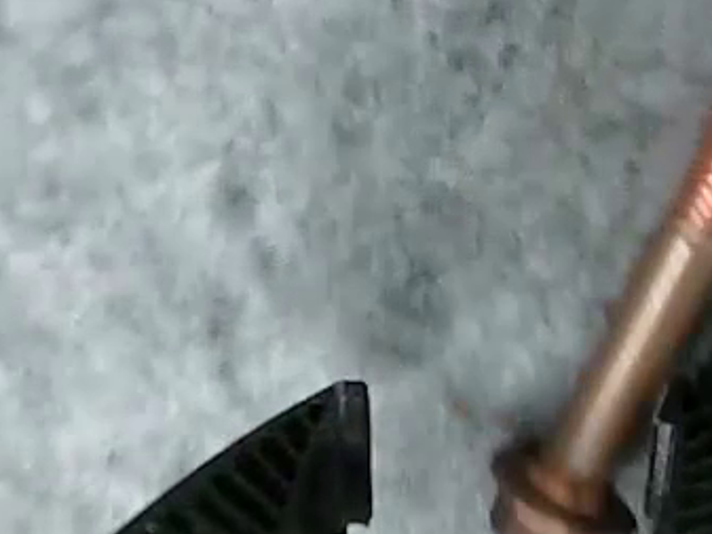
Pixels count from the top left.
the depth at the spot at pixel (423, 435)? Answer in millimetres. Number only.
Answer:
132
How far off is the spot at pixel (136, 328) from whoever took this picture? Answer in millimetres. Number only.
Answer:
131
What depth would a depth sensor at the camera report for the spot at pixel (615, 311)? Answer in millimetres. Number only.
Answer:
121
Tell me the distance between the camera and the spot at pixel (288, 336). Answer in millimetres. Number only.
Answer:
130
